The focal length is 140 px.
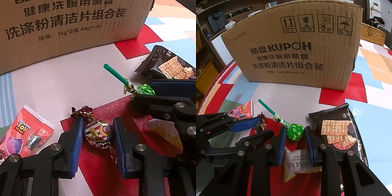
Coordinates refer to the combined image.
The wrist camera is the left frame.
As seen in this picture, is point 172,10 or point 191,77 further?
point 172,10

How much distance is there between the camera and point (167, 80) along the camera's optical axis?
12.4 centimetres

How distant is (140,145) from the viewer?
81mm

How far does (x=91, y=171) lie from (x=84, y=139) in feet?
0.096

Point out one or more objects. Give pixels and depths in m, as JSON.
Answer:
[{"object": "wrapped candy", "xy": [100, 131], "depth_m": 0.110}, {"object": "Toy Story packet", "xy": [17, 140], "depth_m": 0.103}, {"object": "lollipop", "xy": [146, 90], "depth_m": 0.127}, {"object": "patterned tablecloth", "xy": [77, 76], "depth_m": 0.156}]

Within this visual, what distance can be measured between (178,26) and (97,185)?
34.5 centimetres

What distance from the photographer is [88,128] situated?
114 mm

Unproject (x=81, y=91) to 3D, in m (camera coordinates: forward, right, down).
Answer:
(0.147, -0.017, -0.007)

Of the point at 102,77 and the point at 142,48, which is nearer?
the point at 102,77

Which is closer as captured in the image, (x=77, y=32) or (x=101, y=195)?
(x=101, y=195)

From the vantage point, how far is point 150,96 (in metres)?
0.111

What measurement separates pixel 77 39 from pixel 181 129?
5.49 inches

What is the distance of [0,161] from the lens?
0.091 meters

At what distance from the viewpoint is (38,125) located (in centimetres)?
11.7

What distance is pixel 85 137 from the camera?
0.376ft

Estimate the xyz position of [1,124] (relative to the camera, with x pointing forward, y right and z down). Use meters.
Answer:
(0.116, -0.096, 0.029)

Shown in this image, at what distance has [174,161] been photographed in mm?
67

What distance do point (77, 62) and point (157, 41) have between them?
14.5 cm
